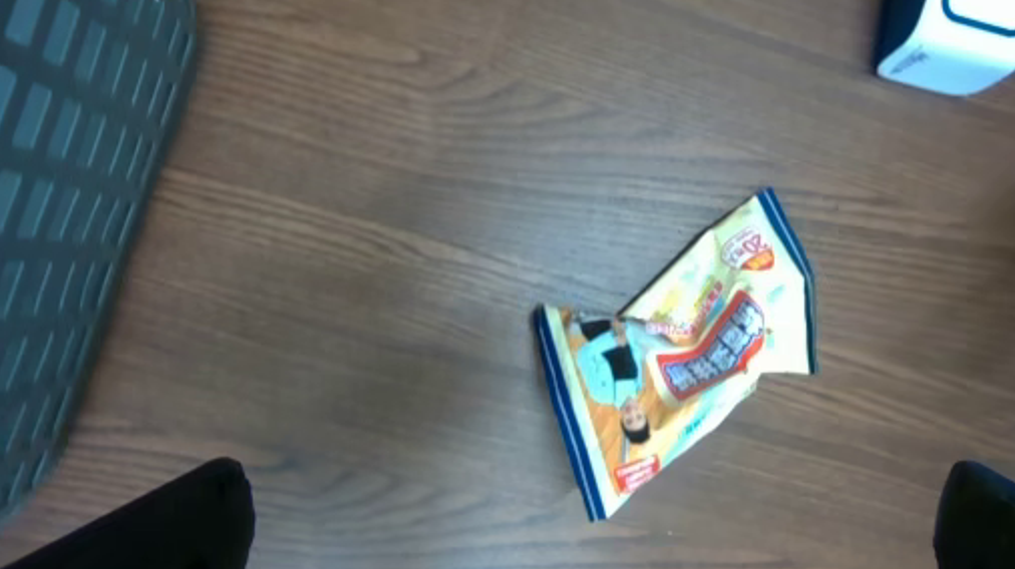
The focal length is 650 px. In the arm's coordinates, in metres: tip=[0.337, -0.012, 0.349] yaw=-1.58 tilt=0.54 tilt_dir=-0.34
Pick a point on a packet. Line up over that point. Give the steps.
Packet: pixel (654, 367)
Spot straight below the gripper: (480, 343)
Offset right in the picture ~ 0.108 m
Offset up in the picture ~ -0.011 m
Picture right, in the arm's axes = (cos(yaw), sin(yaw)) = (cos(-1.58), sin(-1.58)) = (-0.009, -1.000)
Picture up, in the arm's axes = (-sin(yaw), cos(yaw)) = (1.000, -0.009)
Move = offset right * picture right + offset up * picture up = 0.108 * (-0.009, -1.000) + (-0.011) * (1.000, -0.009) = (-0.012, -0.108) m
Target = tip + move = (0.337, -0.012) + (-0.012, -0.108) = (0.325, -0.120) m
Length of the move = sqrt((-0.012)**2 + (-0.108)**2) = 0.109 m
Lined up already (within 0.02 m)? 0.109 >= 0.02, so no
